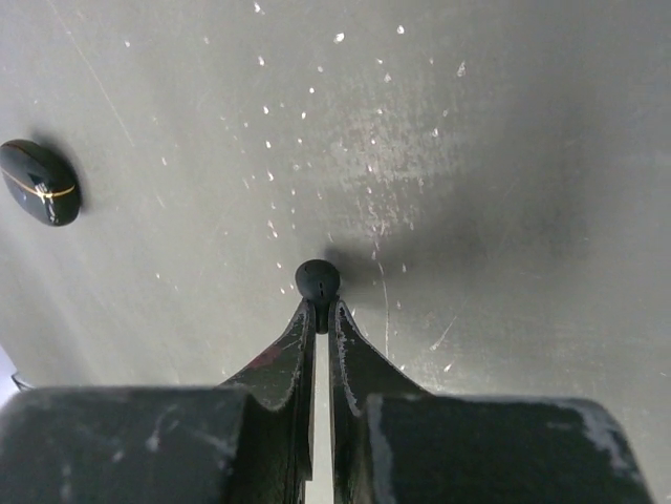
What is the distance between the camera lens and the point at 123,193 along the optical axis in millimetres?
218

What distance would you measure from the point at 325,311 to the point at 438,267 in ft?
0.12

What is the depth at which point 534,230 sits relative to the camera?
108 millimetres

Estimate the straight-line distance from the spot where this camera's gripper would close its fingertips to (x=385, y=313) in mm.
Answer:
22

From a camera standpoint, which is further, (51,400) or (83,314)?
(83,314)

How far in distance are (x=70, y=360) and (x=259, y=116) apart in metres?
0.41

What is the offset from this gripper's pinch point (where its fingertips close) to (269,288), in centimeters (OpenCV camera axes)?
(-2.5, -0.6, 3.3)

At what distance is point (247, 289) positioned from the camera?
19.2cm

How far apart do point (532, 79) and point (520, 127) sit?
1.1cm

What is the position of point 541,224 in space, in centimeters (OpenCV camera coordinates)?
(5.4, -0.8, 10.6)

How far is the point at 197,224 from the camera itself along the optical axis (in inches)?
7.54

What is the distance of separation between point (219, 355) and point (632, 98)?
218 millimetres

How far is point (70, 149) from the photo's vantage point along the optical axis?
0.23 m

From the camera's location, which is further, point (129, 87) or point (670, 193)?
point (129, 87)

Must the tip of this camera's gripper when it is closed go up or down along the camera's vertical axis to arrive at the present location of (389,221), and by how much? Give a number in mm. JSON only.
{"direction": "up", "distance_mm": 31}

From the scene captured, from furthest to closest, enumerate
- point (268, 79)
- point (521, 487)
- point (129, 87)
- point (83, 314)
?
point (83, 314) → point (129, 87) → point (268, 79) → point (521, 487)

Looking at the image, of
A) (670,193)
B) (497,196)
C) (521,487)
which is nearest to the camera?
(521,487)

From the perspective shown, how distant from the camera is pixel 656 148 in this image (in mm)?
87

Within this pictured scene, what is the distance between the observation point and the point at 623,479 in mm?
31

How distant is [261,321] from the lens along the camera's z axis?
197 mm

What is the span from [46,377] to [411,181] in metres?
0.60

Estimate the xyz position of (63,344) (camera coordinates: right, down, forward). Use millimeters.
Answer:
(-277, 91, 414)

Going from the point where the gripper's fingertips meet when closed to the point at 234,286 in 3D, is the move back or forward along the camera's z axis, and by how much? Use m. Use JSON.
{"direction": "forward", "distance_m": 0.048}

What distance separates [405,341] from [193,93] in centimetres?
12.3

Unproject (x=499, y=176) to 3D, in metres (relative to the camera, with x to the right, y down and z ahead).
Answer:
(0.043, -0.021, 0.107)

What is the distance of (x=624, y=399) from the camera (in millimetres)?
114

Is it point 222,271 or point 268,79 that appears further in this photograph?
point 222,271
